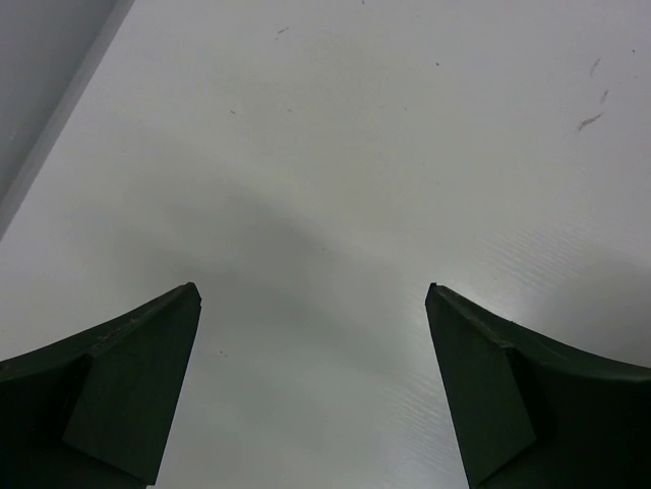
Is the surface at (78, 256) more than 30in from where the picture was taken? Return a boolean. false
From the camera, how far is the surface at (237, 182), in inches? 11.4
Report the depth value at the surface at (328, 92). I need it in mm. 290
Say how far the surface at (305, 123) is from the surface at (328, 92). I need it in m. 0.028
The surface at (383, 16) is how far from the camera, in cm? 29.0
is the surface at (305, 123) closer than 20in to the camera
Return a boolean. true
